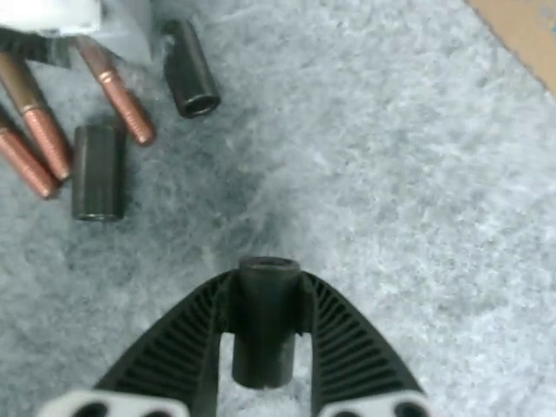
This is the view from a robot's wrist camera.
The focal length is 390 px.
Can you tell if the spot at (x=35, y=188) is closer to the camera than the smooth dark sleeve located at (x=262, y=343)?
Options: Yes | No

No

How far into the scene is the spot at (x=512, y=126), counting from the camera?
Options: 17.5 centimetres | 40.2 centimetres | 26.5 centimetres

17.5 centimetres

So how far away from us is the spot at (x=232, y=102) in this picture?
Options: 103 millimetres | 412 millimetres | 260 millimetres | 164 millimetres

164 millimetres

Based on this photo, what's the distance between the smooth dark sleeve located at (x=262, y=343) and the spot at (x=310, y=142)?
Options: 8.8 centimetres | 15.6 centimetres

8.8 centimetres

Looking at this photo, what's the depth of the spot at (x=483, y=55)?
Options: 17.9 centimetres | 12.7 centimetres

17.9 centimetres

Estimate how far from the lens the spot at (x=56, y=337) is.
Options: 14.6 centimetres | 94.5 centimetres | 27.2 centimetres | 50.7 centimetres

14.6 centimetres

